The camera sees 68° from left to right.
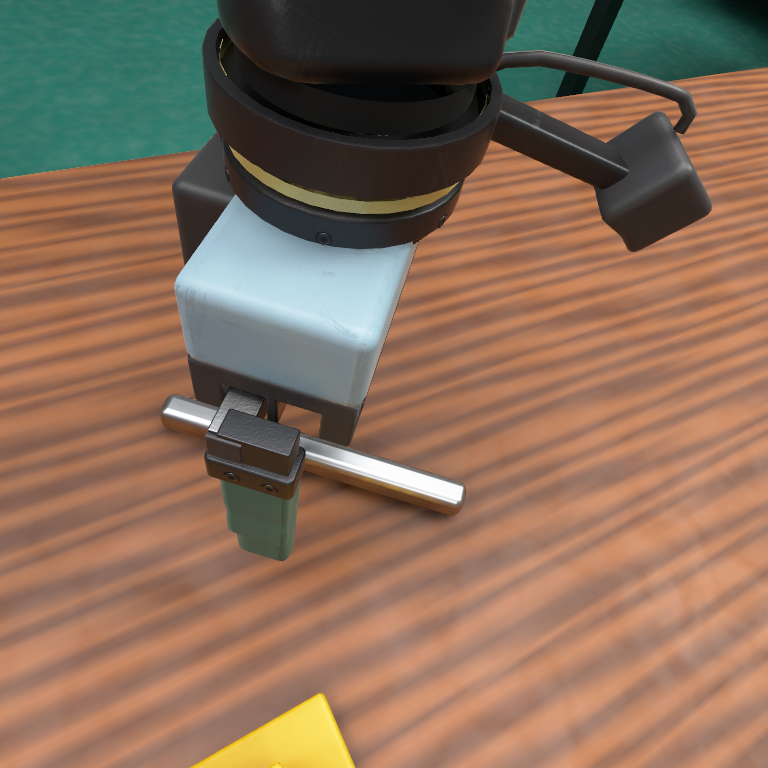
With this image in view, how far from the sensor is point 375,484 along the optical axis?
0.915 ft

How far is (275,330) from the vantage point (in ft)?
0.413

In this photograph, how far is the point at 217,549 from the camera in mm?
260

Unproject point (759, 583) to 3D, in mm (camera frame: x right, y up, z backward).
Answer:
(197, -105, -295)

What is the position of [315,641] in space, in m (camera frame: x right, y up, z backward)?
(-0.030, -0.112, -0.245)

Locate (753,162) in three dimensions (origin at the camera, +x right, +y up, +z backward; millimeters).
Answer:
(367, 220, -561)

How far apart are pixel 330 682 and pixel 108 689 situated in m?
0.088

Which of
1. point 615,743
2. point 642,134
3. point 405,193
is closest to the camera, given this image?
point 405,193

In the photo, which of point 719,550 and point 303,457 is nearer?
point 303,457

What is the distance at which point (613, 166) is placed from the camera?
146 mm

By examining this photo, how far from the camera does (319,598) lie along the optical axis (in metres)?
0.255

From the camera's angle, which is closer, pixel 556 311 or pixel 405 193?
pixel 405 193

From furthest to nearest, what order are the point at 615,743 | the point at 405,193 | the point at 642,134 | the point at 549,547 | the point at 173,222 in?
1. the point at 173,222
2. the point at 549,547
3. the point at 615,743
4. the point at 642,134
5. the point at 405,193

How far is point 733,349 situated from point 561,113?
0.975ft

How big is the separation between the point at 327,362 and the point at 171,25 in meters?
2.482

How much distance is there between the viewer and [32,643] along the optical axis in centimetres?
22.7

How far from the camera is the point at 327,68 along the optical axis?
0.109 metres

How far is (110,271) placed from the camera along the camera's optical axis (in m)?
0.346

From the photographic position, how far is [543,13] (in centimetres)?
273.3

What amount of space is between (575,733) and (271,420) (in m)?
0.197

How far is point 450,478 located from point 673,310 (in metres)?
0.239

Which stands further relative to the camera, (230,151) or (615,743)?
(615,743)

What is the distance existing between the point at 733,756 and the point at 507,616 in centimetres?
11.0
